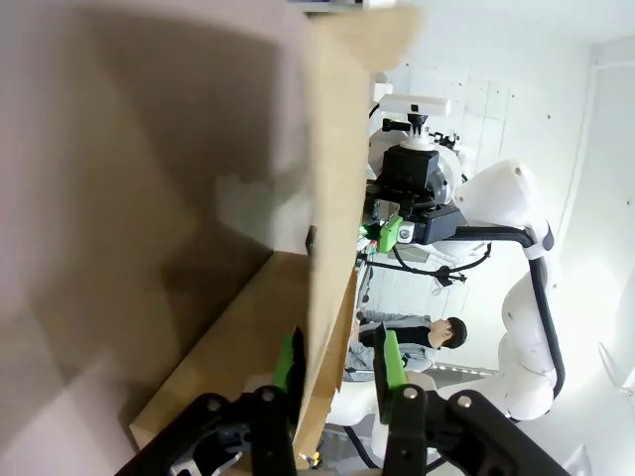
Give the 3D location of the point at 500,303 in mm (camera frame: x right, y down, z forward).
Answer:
(1855, 611, 3289)

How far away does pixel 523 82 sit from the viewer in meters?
2.411

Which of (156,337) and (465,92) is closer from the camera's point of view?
(156,337)

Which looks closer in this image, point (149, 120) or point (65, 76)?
point (65, 76)

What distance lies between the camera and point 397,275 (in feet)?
11.345

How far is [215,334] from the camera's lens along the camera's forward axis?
251mm

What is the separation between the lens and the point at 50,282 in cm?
11.6

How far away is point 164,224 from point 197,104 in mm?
73

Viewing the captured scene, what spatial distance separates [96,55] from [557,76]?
329.2 centimetres

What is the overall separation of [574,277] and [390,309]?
1.871 m

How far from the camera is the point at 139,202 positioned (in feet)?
0.539

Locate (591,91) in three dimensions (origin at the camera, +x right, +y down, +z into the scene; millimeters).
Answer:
(2337, -1294, 2222)

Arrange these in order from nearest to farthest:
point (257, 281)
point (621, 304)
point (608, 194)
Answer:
point (257, 281) < point (621, 304) < point (608, 194)

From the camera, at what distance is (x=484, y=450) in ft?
0.288

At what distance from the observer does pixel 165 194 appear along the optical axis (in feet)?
0.603

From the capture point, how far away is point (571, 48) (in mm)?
2138

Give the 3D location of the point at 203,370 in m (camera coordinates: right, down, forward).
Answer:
(-0.073, 0.082, 0.214)

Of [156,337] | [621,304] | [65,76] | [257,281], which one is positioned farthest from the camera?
[621,304]

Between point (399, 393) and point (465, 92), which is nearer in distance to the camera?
point (399, 393)

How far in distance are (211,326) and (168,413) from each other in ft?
0.299

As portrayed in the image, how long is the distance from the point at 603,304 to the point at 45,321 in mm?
2851

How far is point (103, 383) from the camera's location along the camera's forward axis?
15.2cm

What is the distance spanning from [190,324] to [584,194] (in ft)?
10.722
